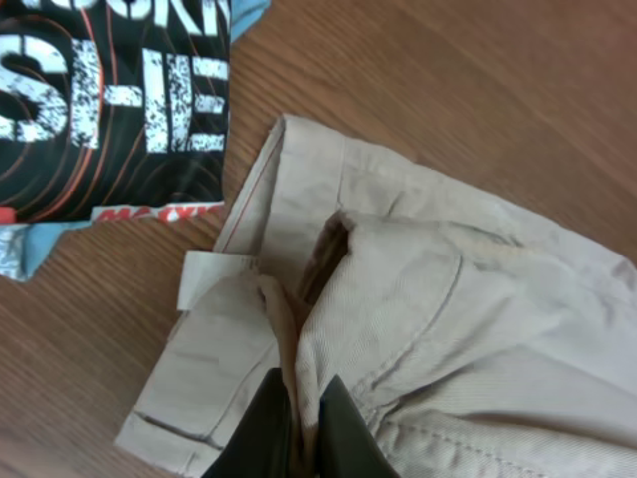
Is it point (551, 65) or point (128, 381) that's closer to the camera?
point (128, 381)
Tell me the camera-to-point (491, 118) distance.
approx. 32.1 centimetres
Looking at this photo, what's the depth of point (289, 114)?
approx. 28.5 centimetres
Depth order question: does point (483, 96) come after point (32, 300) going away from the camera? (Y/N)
Y
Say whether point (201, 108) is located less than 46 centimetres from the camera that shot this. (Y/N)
Y
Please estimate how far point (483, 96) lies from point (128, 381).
approx. 30.9 centimetres
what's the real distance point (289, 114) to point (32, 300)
approx. 19.1 centimetres
